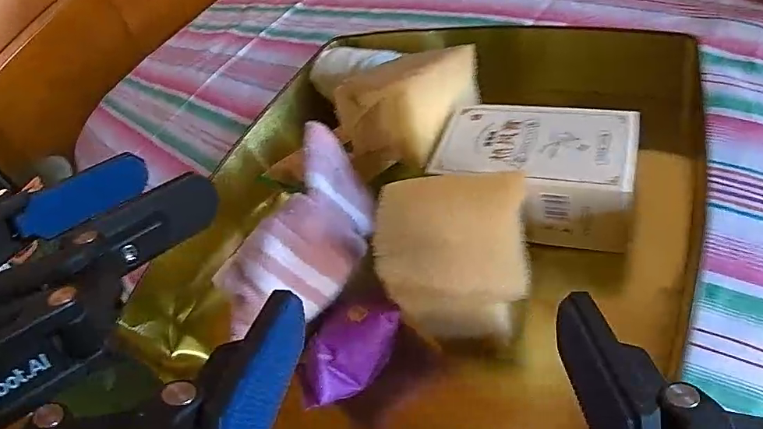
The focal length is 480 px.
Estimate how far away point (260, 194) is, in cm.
29.3
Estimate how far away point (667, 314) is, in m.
0.186
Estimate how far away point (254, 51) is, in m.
0.474
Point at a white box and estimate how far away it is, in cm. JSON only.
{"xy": [576, 158], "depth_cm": 20.0}
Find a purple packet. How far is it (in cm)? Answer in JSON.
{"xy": [346, 355], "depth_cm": 18.7}
